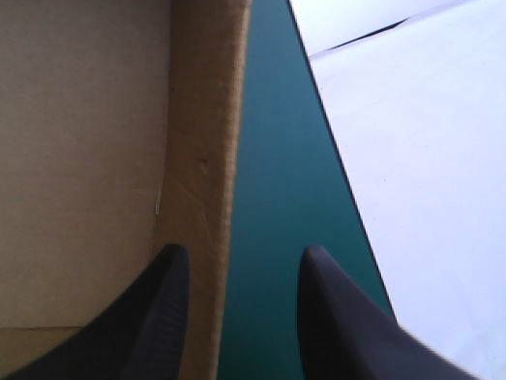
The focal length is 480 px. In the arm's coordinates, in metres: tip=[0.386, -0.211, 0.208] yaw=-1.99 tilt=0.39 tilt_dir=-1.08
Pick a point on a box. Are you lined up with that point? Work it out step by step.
Box: pixel (88, 62)
Where the gripper would land: (177, 196)
Error right in the image ~ -0.045 m
Error up in the image ~ 0.069 m
Image right, in the arm's axes = (cos(yaw), sin(yaw)) = (cos(-1.99), sin(-1.99)) = (-0.407, -0.913)
Image up, in the arm's axes = (-sin(yaw), cos(yaw)) = (0.913, -0.407)
Move = error right * image right + error up * image up = -0.045 * (-0.407, -0.913) + 0.069 * (0.913, -0.407) = (0.081, 0.013) m
Target = tip + move = (0.386, -0.211) + (0.081, 0.013) = (0.467, -0.198) m
Length of the move = sqrt(0.081**2 + 0.013**2) = 0.082 m
Lined up (within 0.02 m)? 0.082 >= 0.02, so no
